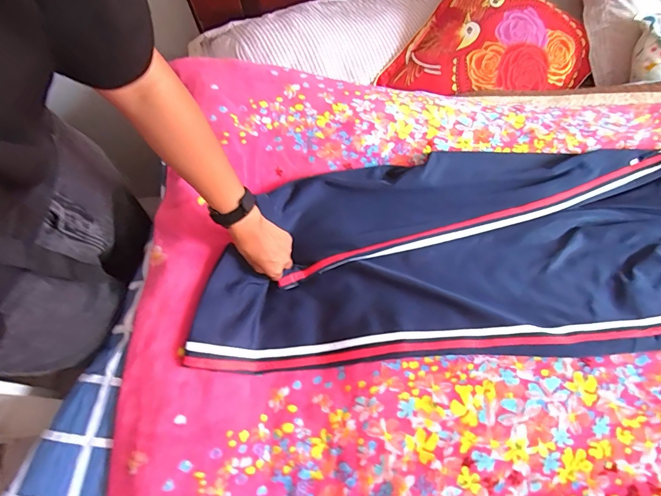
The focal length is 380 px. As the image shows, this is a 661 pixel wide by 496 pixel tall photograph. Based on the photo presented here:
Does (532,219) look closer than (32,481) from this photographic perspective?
No

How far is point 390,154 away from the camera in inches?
29.07

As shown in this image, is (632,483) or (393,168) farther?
(393,168)

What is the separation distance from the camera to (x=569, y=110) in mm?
806

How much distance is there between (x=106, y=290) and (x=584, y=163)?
0.878m

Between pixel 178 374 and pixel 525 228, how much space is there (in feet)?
2.048

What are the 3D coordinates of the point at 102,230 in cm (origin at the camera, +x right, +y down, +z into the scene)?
(-33.2, -2.6, 60.0)

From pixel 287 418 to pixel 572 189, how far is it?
65.2 cm

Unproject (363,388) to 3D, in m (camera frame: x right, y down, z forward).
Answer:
(0.052, 0.212, 0.571)

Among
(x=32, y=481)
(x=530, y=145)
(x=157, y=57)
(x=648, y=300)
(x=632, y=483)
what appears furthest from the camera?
(x=530, y=145)

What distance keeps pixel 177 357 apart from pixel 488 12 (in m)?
0.958

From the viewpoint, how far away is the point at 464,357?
1.882ft

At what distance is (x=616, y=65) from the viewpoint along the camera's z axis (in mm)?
929

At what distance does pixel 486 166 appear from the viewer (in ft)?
2.364

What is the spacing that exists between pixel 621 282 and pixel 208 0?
123.3 centimetres

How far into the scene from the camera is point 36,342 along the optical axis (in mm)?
521

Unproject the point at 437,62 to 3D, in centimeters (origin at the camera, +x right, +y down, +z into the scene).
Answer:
(25.5, -43.9, 88.2)

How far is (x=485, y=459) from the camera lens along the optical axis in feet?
1.678

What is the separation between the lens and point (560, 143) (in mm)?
745

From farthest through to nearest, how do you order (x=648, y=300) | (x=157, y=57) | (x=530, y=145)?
(x=530, y=145), (x=648, y=300), (x=157, y=57)

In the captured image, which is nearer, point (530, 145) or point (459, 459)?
point (459, 459)

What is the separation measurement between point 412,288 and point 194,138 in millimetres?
390

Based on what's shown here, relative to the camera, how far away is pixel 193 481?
1.661 feet
